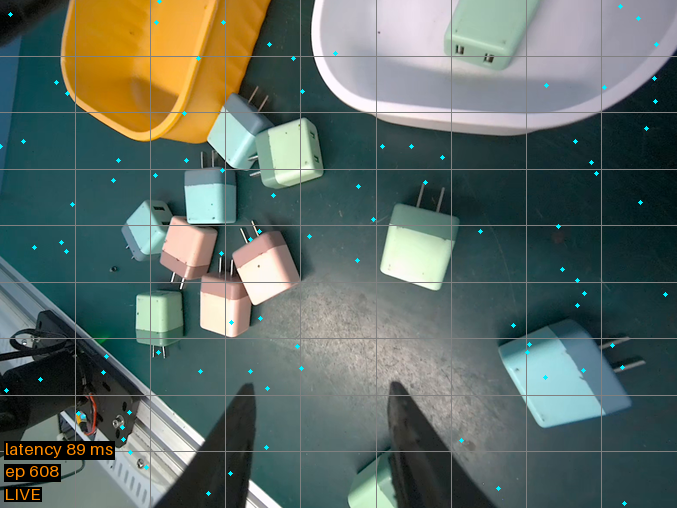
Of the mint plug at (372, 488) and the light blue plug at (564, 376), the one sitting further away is the mint plug.
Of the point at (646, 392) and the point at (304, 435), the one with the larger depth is the point at (304, 435).
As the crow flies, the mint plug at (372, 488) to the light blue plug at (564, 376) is 14.0 cm.
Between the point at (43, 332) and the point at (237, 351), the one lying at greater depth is the point at (43, 332).
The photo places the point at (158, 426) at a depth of 31.3 cm.
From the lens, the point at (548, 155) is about 19.1 cm away.
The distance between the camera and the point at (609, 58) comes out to 15.8 cm.
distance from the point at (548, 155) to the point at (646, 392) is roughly 13.9 cm
